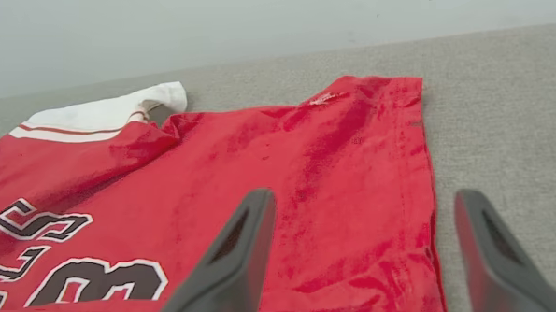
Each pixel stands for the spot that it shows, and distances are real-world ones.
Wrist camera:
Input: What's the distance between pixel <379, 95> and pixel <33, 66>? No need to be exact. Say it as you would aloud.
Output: Sixty-five centimetres.
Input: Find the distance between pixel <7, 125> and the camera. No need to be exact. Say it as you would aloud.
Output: Fifty-one centimetres.
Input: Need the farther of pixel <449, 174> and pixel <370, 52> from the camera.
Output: Pixel <370, 52>.
